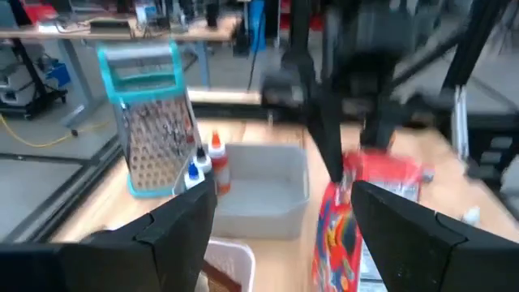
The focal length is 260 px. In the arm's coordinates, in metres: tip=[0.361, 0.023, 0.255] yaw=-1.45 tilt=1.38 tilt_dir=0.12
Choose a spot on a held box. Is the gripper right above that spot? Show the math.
Held box: at (345, 219)
Going straight down, the gripper lands: below the image
Offset right in the image ≈ 0.057 m
Offset up in the image ≈ 0.068 m
Image right, in the arm's axes = (cos(yaw), sin(yaw)) = (cos(-1.45), sin(-1.45)) = (0.121, -0.993)
Image up, in the arm's axes = (-sin(yaw), cos(yaw)) = (0.993, 0.121)
Move = offset right × image right + offset up × image up = 0.057 × (0.121, -0.993) + 0.068 × (0.993, 0.121) = (0.074, -0.048) m
Target = tip + move = (0.361, 0.023) + (0.074, -0.048) = (0.435, -0.025) m
Distance to move = √(0.074² + (-0.048)²) = 0.088 m
Lined up (within 0.02 m)? 0.088 ≥ 0.02, so no
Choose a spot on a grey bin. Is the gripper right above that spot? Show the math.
Grey bin: at (263, 186)
Going straight down, the gripper lands: below the image
Offset right in the image ≈ -0.008 m
Offset up in the image ≈ 0.298 m
Image right, in the arm's axes = (cos(yaw), sin(yaw)) = (cos(-1.45), sin(-1.45)) = (0.121, -0.993)
Image up, in the arm's axes = (-sin(yaw), cos(yaw)) = (0.993, 0.121)
Move = offset right × image right + offset up × image up = -0.008 × (0.121, -0.993) + 0.298 × (0.993, 0.121) = (0.295, 0.044) m
Target = tip + move = (0.361, 0.023) + (0.295, 0.044) = (0.656, 0.067) m
Distance to move = √(0.295² + 0.044²) = 0.298 m
Lined up (within 0.02 m)? 0.298 ≥ 0.02, so no
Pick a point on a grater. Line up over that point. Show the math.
Grater: at (152, 122)
Going straight down, the gripper lands: below the image
Offset right in the image ≈ -0.183 m
Offset up in the image ≈ 0.288 m
Image right, in the arm's axes = (cos(yaw), sin(yaw)) = (cos(-1.45), sin(-1.45)) = (0.121, -0.993)
Image up, in the arm's axes = (-sin(yaw), cos(yaw)) = (0.993, 0.121)
Move = offset right × image right + offset up × image up = -0.183 × (0.121, -0.993) + 0.288 × (0.993, 0.121) = (0.264, 0.217) m
Target = tip + move = (0.361, 0.023) + (0.264, 0.217) = (0.625, 0.240) m
Distance to move = √(0.264² + 0.217²) = 0.342 m
Lined up to begin with (within 0.02 m)? 0.342 ≥ 0.02, so no
